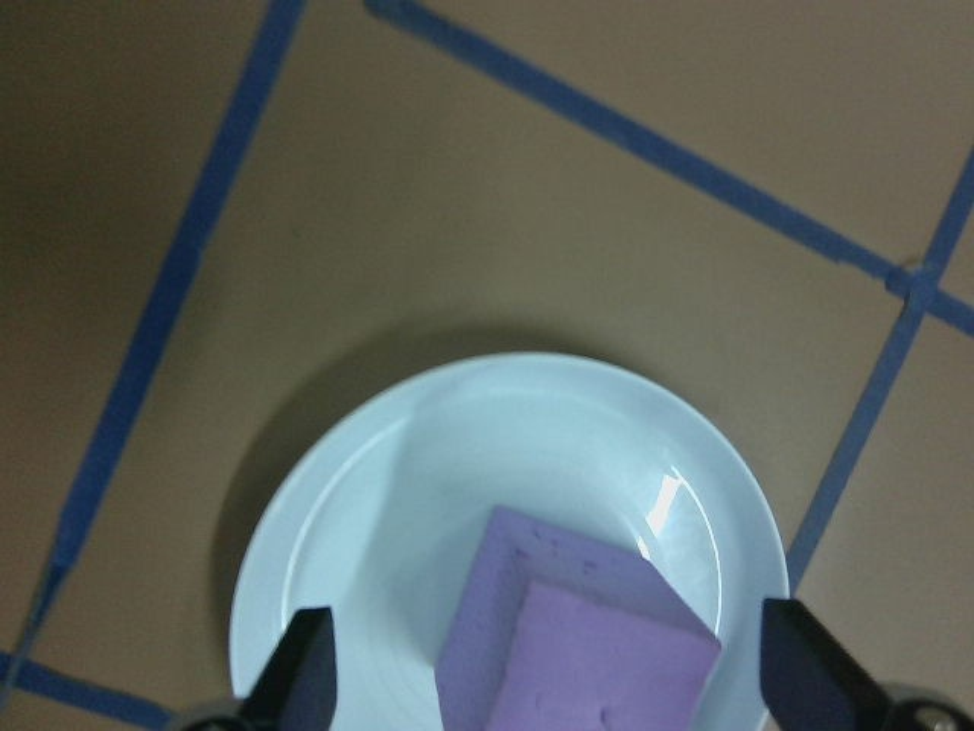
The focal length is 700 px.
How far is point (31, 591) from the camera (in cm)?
22.6
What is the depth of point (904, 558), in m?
0.277
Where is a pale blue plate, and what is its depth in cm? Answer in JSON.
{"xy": [350, 501], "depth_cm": 23.3}
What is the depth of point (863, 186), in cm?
25.6
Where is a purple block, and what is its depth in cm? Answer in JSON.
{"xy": [585, 638], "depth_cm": 18.5}
